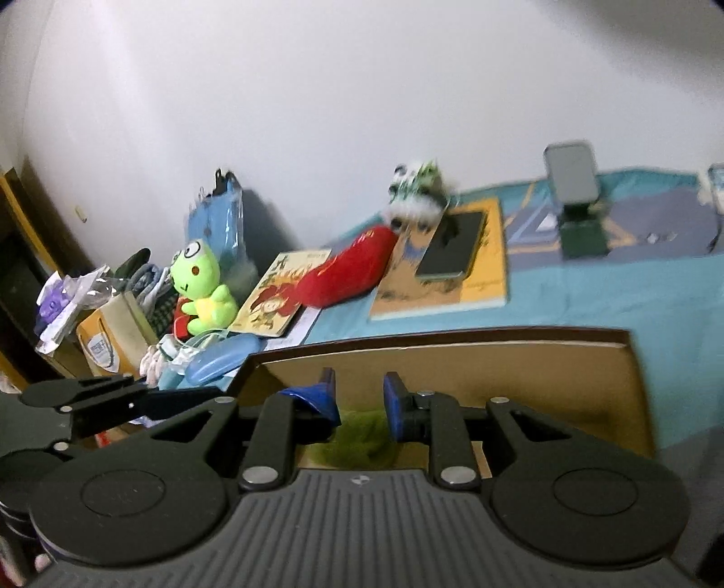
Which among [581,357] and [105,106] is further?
[105,106]

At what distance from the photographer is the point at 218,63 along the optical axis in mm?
507

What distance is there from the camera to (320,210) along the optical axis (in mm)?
687

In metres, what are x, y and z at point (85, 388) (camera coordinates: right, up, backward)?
(-0.170, -0.058, -0.149)

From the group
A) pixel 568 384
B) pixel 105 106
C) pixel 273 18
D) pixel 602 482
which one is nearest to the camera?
pixel 602 482

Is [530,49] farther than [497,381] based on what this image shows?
Yes

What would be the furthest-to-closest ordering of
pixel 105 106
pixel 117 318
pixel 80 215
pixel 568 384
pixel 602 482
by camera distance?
pixel 80 215
pixel 105 106
pixel 117 318
pixel 568 384
pixel 602 482

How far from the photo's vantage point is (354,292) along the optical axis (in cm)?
50.5

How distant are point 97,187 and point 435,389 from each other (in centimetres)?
133.4

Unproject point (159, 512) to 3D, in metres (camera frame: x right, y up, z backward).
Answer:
(-0.034, -0.036, -0.039)

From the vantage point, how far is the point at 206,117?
606 millimetres

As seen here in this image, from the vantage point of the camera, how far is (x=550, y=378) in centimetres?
20.9

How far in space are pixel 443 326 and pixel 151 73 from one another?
0.83m

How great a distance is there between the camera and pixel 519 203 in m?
0.51

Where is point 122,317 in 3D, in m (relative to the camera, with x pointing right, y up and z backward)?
(-0.524, -0.051, -0.601)

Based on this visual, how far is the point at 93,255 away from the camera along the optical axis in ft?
4.35

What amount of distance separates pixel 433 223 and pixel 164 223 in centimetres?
83.6

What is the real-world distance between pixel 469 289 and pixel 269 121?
48.5cm

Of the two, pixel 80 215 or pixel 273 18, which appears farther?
pixel 80 215

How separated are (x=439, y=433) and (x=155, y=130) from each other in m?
0.93

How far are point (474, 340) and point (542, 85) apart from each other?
1.355ft

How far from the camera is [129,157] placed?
764 millimetres

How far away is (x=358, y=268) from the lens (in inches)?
19.39
